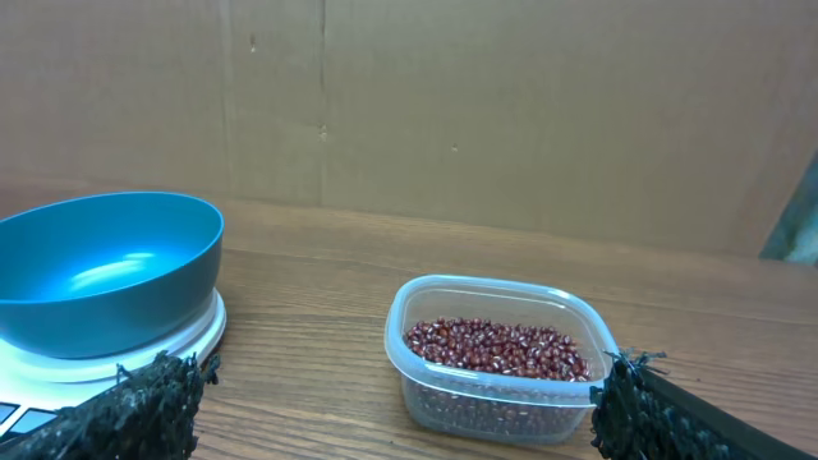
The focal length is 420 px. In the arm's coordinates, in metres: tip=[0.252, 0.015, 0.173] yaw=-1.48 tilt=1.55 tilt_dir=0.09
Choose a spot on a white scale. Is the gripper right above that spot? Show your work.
White scale: pixel (46, 383)
Where the gripper would land: below the image
Gap right in the image: about -0.228 m
Gap up in the image: about 0.130 m
Image right, in the arm's axes = (cos(yaw), sin(yaw)) = (cos(-1.48), sin(-1.48)) = (0.091, -0.996)
Image up, in the arm's axes = (-sin(yaw), cos(yaw)) = (0.996, 0.091)
Move = gap right * image right + gap up * image up = -0.228 * (0.091, -0.996) + 0.130 * (0.996, 0.091) = (0.109, 0.239) m
Goal = tip + move = (0.252, 0.015) + (0.109, 0.239) = (0.361, 0.254) m
Length of the move = sqrt(0.109^2 + 0.239^2) = 0.263 m
Lined up (within 0.02 m)? 0.263 >= 0.02, so no
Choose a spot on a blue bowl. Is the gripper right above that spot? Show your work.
Blue bowl: pixel (109, 256)
Where the gripper would land: below the image
Gap right in the image: about -0.260 m
Gap up in the image: about 0.254 m
Image right, in the arm's axes = (cos(yaw), sin(yaw)) = (cos(-1.48), sin(-1.48)) = (0.091, -0.996)
Image up, in the arm's axes = (-sin(yaw), cos(yaw)) = (0.996, 0.091)
Move = gap right * image right + gap up * image up = -0.260 * (0.091, -0.996) + 0.254 * (0.996, 0.091) = (0.229, 0.282) m
Goal = tip + move = (0.252, 0.015) + (0.229, 0.282) = (0.481, 0.297) m
Length of the move = sqrt(0.229^2 + 0.282^2) = 0.363 m
Lined up (within 0.02 m)? 0.363 >= 0.02, so no
